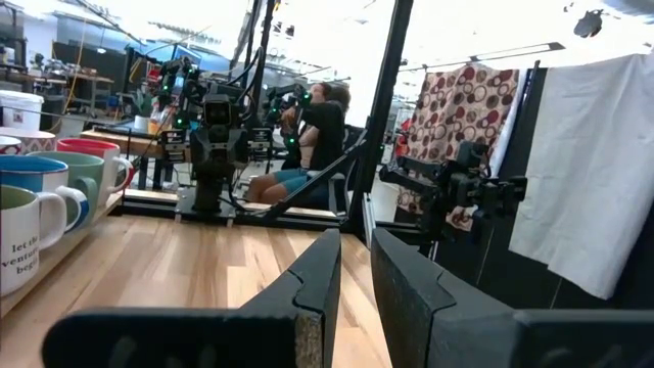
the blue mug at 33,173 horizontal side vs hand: left
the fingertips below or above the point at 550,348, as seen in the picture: above
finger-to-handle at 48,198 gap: 41.5 centimeters
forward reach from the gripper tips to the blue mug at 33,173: 24.8 centimeters
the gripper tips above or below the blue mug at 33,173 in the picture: below
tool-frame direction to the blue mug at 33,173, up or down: down
